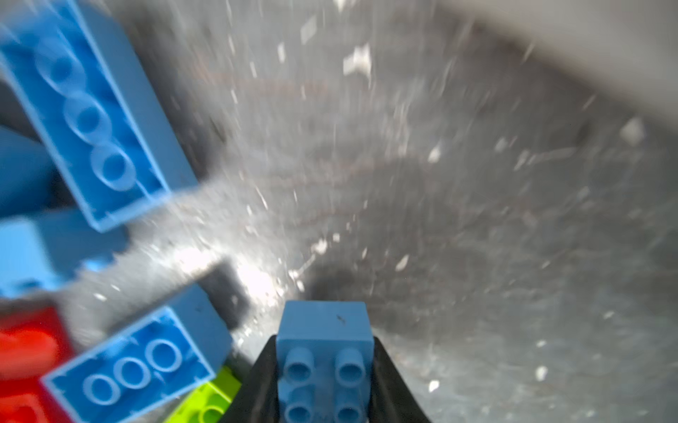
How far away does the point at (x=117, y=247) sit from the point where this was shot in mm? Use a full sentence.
The point at (x=117, y=247) appears at a camera distance of 103 mm.
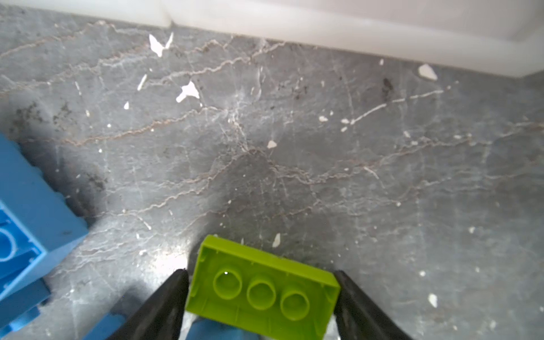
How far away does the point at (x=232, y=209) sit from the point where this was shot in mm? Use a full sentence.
The point at (x=232, y=209) appears at a camera distance of 96 mm.
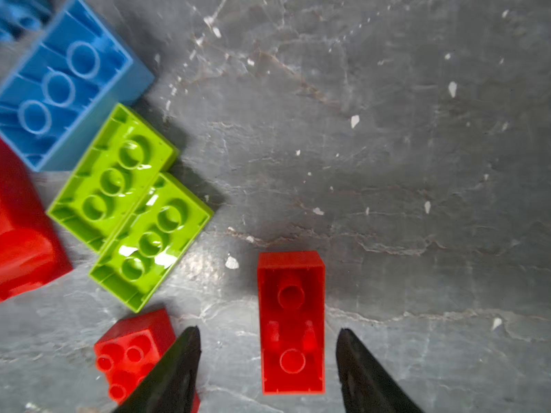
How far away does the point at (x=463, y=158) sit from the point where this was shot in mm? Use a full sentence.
The point at (x=463, y=158) appears at a camera distance of 124 mm.
